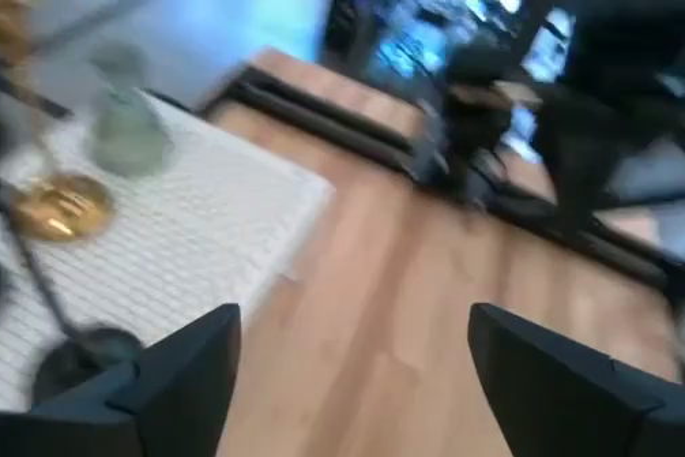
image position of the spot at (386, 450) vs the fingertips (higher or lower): Lower
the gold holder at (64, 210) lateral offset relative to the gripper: Left by 0.200 m
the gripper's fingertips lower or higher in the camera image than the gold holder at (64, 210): Lower
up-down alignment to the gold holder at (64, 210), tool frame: Down by 0.029 m
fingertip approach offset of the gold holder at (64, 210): 0.221 m
